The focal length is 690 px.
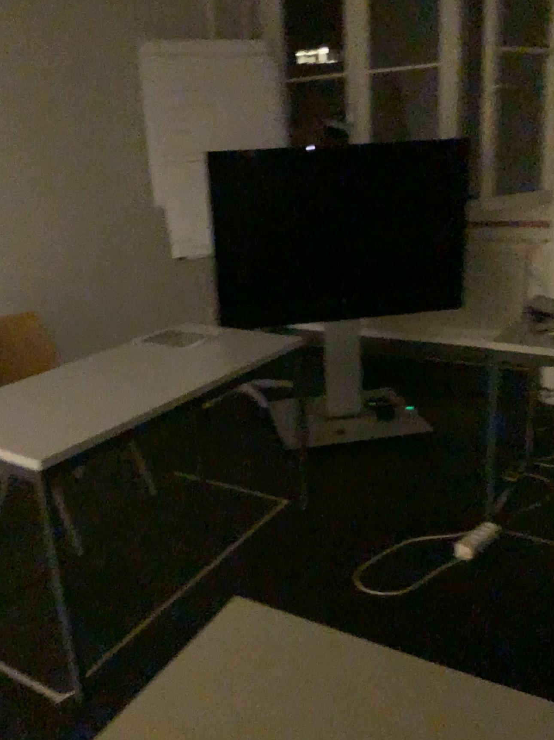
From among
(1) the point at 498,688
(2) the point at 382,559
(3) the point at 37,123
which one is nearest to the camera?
(1) the point at 498,688

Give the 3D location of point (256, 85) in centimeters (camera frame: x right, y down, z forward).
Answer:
(-11, -153, 370)

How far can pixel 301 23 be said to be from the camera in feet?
14.7

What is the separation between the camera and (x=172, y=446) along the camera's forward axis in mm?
3452

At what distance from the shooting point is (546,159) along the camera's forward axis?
3.81 meters

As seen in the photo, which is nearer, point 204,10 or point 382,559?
point 382,559

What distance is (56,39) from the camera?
3276mm

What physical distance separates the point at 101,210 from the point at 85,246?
217mm

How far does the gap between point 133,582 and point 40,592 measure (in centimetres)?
31

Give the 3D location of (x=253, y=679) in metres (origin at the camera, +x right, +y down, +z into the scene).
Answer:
(-0.03, 0.42, 0.95)

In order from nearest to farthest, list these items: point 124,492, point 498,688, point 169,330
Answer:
point 498,688, point 169,330, point 124,492

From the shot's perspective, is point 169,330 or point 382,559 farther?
point 169,330

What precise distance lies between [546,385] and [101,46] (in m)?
2.93

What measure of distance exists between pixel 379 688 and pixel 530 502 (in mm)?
2058

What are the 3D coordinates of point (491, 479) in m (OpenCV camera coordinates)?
(0.93, 0.47, 2.97)

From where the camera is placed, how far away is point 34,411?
202 cm

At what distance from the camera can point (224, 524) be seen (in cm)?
275

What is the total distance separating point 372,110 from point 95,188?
1835mm

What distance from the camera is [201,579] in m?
2.42

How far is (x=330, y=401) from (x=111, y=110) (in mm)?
1941

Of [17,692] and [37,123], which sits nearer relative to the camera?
[17,692]

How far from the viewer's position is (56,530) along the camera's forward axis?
9.06 ft

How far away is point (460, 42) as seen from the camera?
12.2 feet
